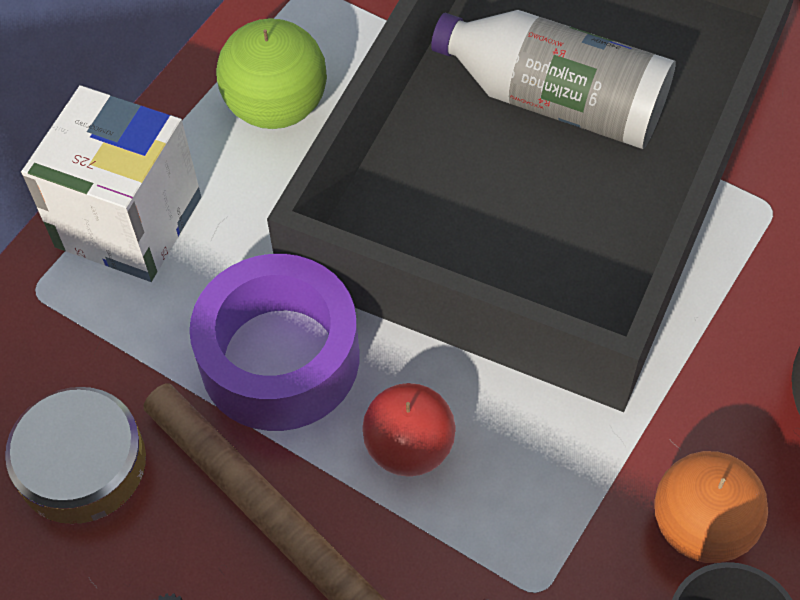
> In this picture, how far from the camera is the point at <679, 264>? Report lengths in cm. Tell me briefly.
Approximately 89.5 cm.
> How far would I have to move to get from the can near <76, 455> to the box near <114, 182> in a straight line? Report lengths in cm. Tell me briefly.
The distance is about 18.0 cm.
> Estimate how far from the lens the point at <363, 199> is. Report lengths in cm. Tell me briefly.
100.2 cm.
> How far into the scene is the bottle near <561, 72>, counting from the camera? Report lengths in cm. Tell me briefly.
Looks like 98.1 cm.
